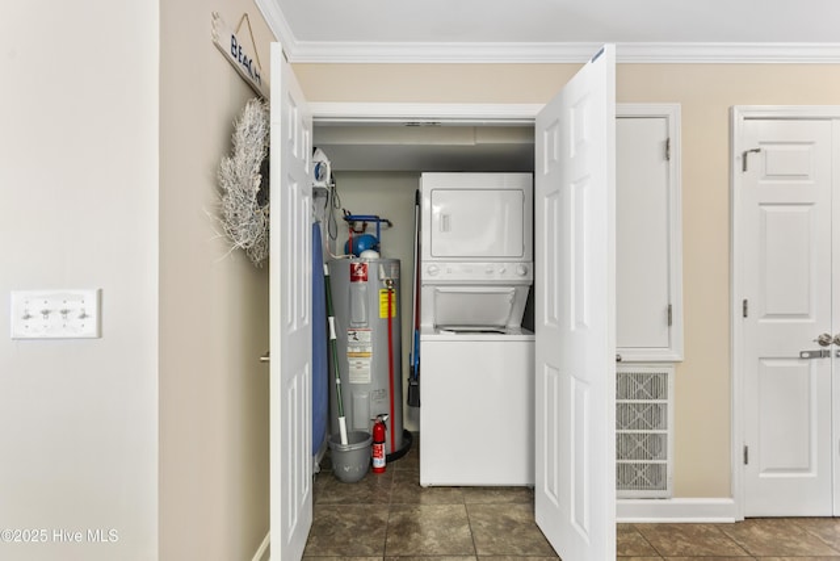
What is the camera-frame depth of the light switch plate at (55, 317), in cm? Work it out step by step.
Opposite edges: (10, 314), (100, 313)
Real size across the line of sight ≈ 23.7 cm
Size in pixels = √((100 - 10)² + (314 - 313)²) = 90 px
Focal length ≈ 440 px
Depth = focal length × real size / size in pixels = 440 × 23.7 / 90 = 115.9 cm
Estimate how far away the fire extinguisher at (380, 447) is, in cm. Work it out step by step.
Opposite edges: (379, 415), (379, 474)
Real size across the line of sight ≈ 39.6 cm
Size in pixels = 474 - 415 = 59 px
Depth = focal length × real size / size in pixels = 440 × 39.6 / 59 = 295.3 cm
